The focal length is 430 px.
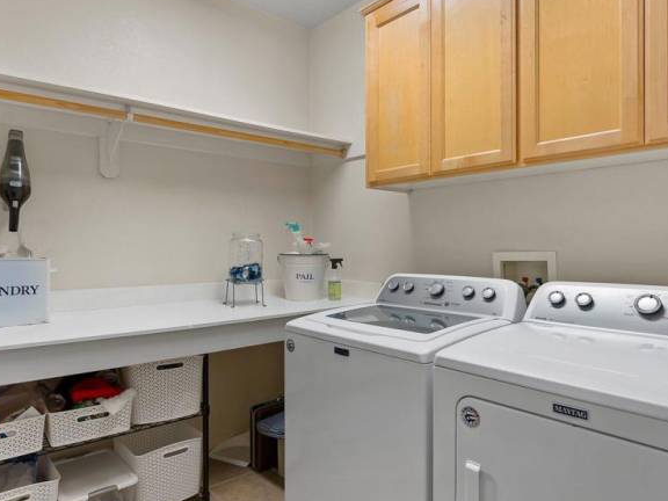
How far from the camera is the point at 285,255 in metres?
2.42

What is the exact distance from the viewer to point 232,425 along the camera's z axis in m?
2.57

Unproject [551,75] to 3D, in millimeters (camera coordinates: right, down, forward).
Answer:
(732, -590, 1464)

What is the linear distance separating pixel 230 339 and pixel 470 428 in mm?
1114

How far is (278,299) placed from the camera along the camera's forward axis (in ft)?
8.08

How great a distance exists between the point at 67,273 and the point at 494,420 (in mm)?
1937

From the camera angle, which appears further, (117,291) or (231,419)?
(231,419)

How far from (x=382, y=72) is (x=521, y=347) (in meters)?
1.41

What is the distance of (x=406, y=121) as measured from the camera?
1.92 metres

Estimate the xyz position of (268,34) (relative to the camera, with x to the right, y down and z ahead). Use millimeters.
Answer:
(-425, -1398, 2752)

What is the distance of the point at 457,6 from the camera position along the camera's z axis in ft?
5.61

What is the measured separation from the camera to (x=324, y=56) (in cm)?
285

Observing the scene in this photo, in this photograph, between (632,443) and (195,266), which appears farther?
(195,266)

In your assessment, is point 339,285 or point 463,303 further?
point 339,285

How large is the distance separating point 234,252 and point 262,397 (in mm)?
930

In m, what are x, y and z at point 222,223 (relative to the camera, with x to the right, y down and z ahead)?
(-0.67, -0.16, 2.56)

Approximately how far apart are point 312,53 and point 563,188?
1928mm

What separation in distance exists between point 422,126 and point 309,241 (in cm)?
94

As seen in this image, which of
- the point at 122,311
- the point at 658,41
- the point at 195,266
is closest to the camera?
the point at 658,41

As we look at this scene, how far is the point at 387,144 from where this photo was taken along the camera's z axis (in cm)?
200

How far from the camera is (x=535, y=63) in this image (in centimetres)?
150

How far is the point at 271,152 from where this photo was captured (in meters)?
2.76

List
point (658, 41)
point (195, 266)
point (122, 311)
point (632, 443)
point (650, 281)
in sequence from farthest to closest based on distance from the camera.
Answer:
1. point (195, 266)
2. point (122, 311)
3. point (650, 281)
4. point (658, 41)
5. point (632, 443)
